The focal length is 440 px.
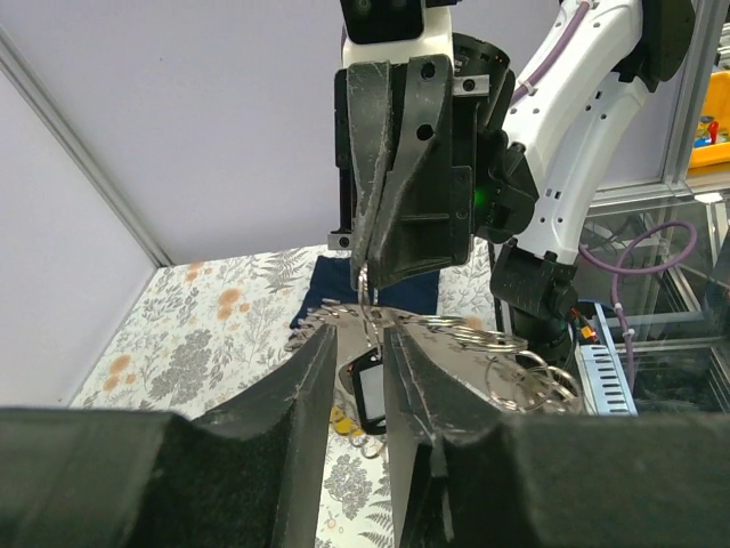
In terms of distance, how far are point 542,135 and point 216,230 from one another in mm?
746

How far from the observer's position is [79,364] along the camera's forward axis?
2.607 feet

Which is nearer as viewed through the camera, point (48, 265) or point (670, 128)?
point (670, 128)

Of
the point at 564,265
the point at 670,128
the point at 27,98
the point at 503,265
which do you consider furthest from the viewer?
the point at 27,98

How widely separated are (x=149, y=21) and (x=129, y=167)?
287 mm

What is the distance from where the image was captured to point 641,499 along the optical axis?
3.0cm

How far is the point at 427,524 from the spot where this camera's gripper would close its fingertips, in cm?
8.5

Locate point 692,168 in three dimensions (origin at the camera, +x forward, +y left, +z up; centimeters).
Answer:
(73.6, -54.6, 18.7)

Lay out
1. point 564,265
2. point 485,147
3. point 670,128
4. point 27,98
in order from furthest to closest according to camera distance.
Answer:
point 27,98 → point 670,128 → point 564,265 → point 485,147

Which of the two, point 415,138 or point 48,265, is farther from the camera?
point 48,265

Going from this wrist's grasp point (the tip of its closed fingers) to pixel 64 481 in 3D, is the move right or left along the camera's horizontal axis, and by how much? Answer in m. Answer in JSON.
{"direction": "left", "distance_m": 0.017}

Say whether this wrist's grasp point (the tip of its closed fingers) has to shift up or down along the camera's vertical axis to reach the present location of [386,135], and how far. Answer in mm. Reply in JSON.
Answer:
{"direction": "up", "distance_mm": 84}

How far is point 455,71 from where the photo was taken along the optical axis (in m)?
0.28

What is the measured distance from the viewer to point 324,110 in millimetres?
735

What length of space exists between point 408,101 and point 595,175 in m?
0.33

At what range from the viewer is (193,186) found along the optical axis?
87.0 centimetres

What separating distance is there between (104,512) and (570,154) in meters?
0.50

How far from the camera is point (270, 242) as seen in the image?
0.95m

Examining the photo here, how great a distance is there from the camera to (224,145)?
0.80 m

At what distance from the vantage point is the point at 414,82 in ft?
0.67

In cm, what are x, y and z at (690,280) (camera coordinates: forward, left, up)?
(90.9, -67.0, -0.1)

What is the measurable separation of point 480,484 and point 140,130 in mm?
913

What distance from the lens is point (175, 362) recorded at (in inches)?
29.25

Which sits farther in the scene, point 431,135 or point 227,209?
point 227,209

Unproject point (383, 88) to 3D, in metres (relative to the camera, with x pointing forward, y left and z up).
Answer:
(0.207, -0.008, 0.090)

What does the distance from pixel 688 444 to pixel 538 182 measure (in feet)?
1.20

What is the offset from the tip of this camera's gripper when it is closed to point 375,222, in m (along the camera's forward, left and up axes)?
(0.021, -0.007, 0.041)
